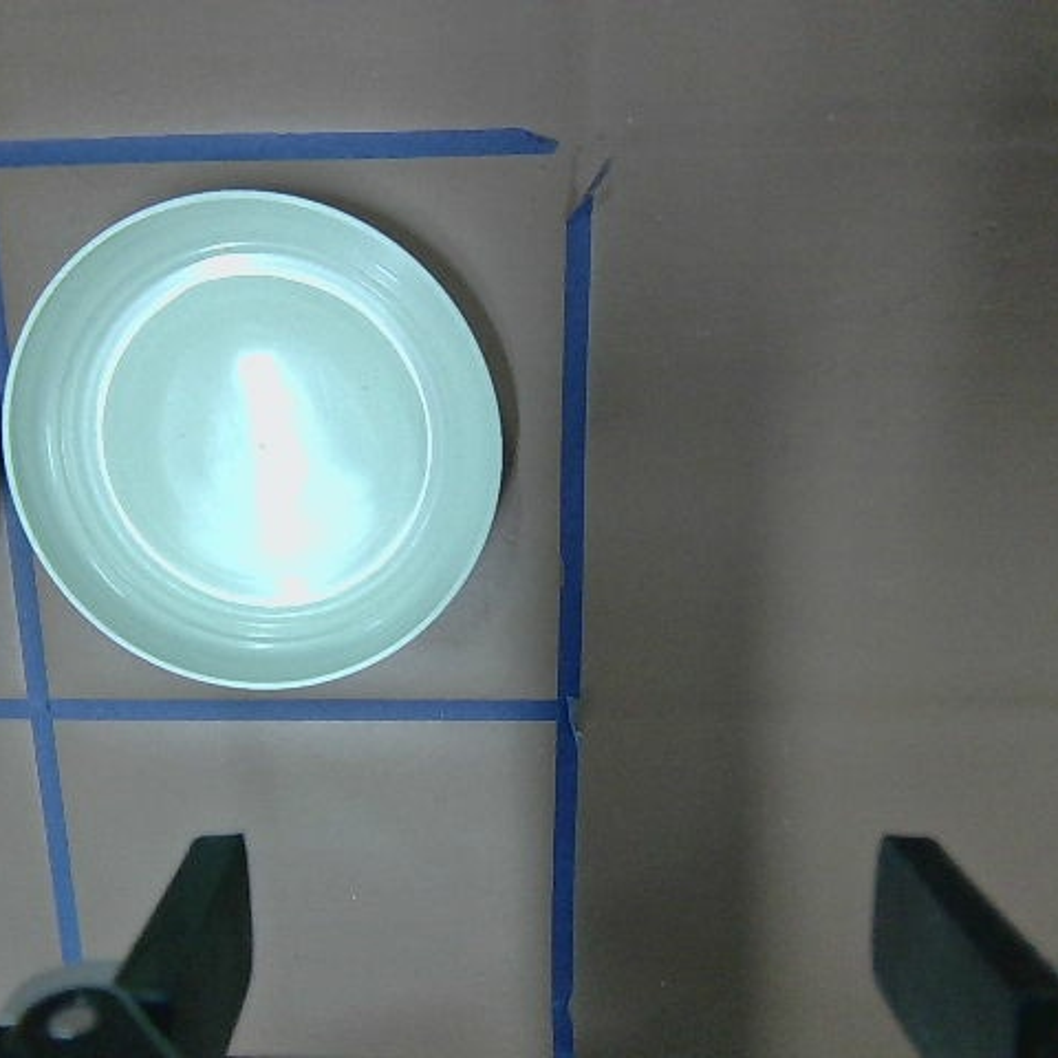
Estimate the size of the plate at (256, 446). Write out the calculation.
Real size ≈ 19.6 cm
Edges: (3, 439), (501, 439)
Size in the image = 501 − 3 = 498 px
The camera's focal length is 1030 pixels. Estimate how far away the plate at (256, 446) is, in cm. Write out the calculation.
Distance = focal length × real size / size in the image = 1030 × 19.6 / 498 = 40.5 cm
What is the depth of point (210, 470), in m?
0.425
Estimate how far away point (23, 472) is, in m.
0.408
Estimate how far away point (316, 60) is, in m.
0.389
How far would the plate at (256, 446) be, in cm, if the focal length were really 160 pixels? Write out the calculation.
Distance = focal length × real size / size in the image = 160 × 19.6 / 498 = 6.3 cm
